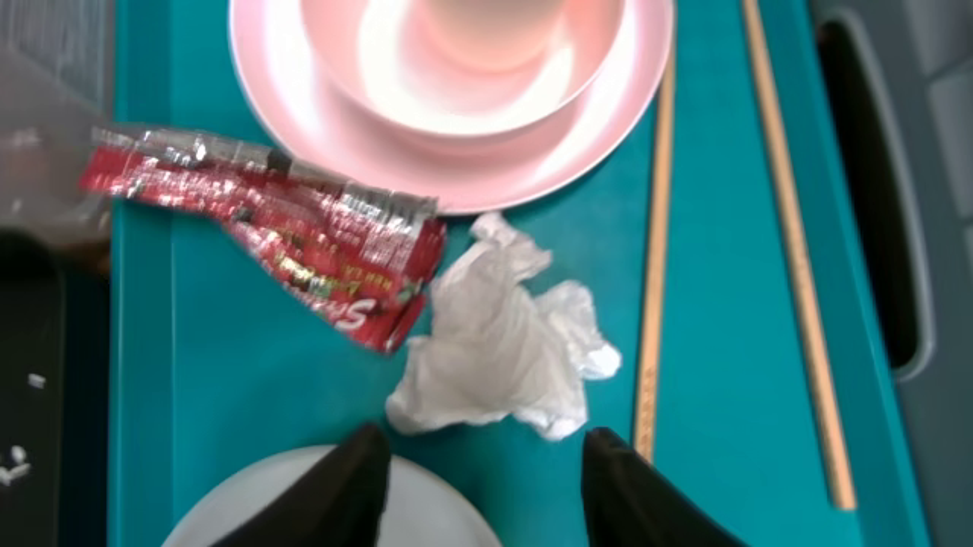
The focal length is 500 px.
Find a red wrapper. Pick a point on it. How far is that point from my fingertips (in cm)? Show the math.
Where the fingertips would meet: at (483, 449), depth ~ 9.5 cm
Red wrapper: at (345, 240), depth ~ 18.9 cm
Forward = object depth - fingertip depth = 18.9 - 9.5 = 9.4 cm
Right of the fingertips ~ -5.4 cm
Down from the fingertips ~ -4.7 cm
Straight-line distance = sqrt(forward**2 + right**2 + down**2) = sqrt(9.4**2 + (-5.4)**2 + (-4.7)**2) = 11.8 cm
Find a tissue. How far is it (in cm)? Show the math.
Pixel: (508, 356)
Edge pixels: (433, 313), (586, 405)
Size in pixels = sqrt((586 - 433)**2 + (405 - 313)**2) = 179 px
True size ~ 5.8 cm
Distance from the camera = focal length * true size / size in pixels = 500 * 5.8 / 179 = 16.2 cm
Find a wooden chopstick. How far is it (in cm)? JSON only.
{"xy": [788, 207], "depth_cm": 21.3}
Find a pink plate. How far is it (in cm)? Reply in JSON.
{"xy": [497, 175], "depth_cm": 19.8}
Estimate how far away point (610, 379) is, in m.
0.20
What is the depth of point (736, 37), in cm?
22.9
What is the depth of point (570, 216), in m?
0.21
